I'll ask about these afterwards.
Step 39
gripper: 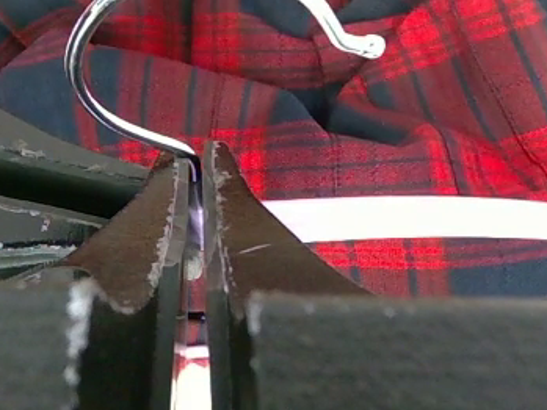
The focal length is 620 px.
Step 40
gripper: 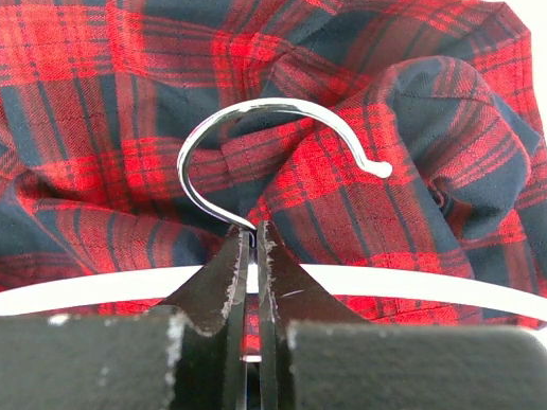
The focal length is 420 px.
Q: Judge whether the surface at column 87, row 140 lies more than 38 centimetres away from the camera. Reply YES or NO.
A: NO.
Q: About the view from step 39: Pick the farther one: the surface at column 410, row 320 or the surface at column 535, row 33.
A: The surface at column 535, row 33.
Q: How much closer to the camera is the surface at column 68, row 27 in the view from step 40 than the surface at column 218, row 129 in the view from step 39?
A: 6.2 centimetres.
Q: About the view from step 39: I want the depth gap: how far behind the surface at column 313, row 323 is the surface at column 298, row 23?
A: 26.1 centimetres.
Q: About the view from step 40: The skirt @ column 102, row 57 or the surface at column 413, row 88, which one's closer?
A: The surface at column 413, row 88.
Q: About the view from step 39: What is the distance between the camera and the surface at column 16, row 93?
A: 28.3 centimetres.
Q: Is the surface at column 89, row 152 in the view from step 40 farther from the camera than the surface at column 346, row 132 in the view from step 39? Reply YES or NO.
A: NO.
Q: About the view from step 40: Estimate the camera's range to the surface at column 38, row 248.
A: 25.1 centimetres.
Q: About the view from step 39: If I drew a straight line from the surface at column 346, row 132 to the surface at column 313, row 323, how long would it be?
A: 25.2 centimetres.
